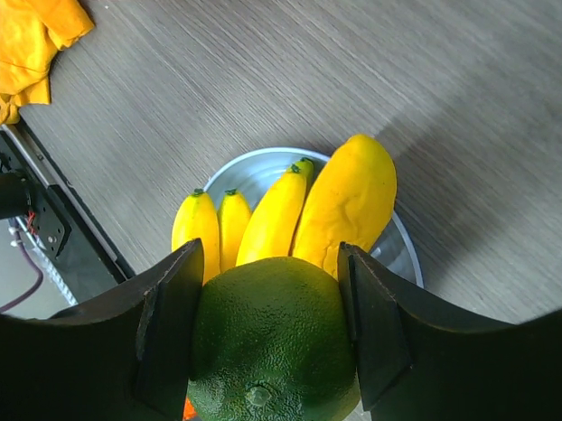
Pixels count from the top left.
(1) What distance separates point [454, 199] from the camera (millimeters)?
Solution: 220 millimeters.
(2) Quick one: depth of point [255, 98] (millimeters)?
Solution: 280 millimeters.
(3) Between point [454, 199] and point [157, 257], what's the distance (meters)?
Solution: 0.301 meters.
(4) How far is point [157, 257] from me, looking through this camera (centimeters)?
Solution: 38.7 centimeters.
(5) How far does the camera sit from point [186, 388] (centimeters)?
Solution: 12.2 centimeters.
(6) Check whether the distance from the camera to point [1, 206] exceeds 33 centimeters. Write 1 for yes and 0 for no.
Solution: 1
